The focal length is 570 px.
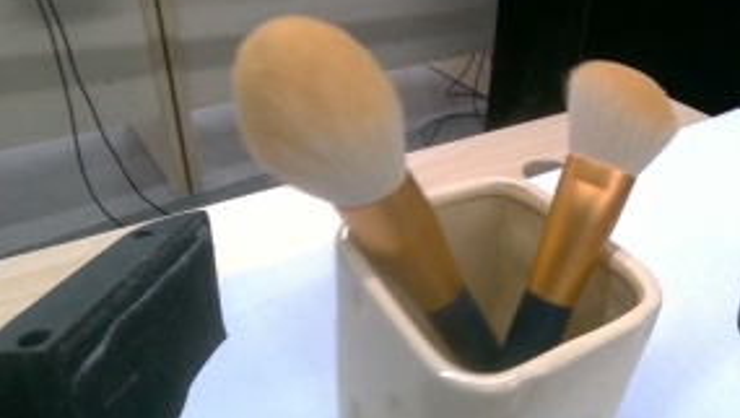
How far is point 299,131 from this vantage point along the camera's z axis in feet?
0.462

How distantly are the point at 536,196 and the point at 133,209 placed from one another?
1.424 m

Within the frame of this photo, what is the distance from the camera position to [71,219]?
140.2 centimetres

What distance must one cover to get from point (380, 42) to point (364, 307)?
1.509 meters

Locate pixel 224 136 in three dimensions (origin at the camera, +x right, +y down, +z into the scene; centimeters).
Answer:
(-37.4, -19.0, 150.6)

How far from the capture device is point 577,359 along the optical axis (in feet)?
0.469

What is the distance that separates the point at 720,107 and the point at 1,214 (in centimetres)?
160.1

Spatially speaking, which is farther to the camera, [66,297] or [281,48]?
[281,48]

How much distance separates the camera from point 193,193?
5.012 ft

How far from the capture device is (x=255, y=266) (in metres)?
0.330

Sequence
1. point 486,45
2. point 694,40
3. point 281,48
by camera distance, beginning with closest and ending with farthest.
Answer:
point 281,48
point 694,40
point 486,45

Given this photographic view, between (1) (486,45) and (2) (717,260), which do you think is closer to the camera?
(2) (717,260)

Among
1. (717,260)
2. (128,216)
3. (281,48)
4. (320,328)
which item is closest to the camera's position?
(281,48)

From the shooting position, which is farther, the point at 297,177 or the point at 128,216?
the point at 128,216

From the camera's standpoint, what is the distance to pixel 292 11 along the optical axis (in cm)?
140.9

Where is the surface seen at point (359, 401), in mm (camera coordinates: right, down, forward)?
(-3, 64, 190)

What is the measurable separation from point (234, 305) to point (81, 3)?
109.6 centimetres

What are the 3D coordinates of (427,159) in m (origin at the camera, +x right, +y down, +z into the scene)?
(0.049, -0.042, 0.473)

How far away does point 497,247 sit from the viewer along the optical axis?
22.1 centimetres

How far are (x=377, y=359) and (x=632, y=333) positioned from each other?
0.240ft

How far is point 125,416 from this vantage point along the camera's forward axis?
0.232ft

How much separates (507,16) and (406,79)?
0.600 m

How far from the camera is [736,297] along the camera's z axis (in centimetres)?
31.3
